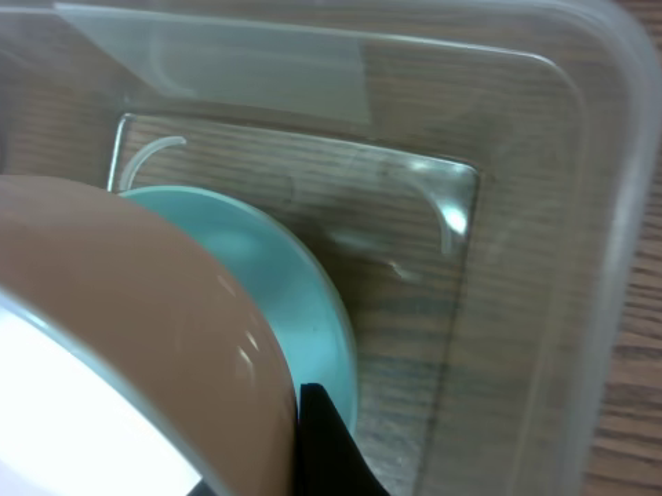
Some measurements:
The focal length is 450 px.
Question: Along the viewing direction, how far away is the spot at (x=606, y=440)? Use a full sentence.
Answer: The camera sees the spot at (x=606, y=440) at a depth of 171 mm.

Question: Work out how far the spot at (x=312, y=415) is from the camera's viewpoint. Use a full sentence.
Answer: The spot at (x=312, y=415) appears at a camera distance of 76 mm.

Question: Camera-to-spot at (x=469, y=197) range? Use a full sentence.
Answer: Measured from the camera, the spot at (x=469, y=197) is 176 mm away.

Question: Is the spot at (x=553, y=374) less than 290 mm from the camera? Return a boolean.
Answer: true

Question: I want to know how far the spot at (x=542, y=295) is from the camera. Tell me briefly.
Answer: The depth at the spot at (x=542, y=295) is 173 mm.

